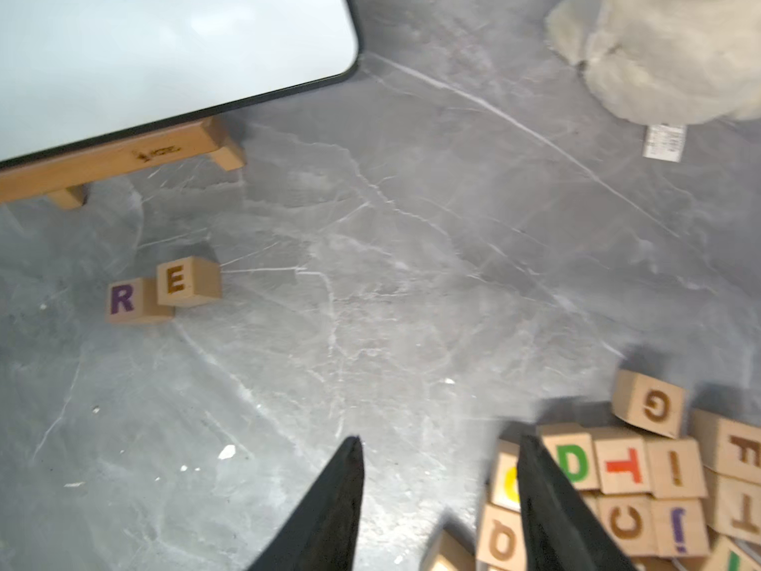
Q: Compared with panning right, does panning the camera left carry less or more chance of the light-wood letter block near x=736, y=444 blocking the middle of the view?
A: Less.
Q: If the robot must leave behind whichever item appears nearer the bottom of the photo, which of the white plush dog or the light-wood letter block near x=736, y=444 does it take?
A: The white plush dog.
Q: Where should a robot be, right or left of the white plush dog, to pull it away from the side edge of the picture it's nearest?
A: Left.
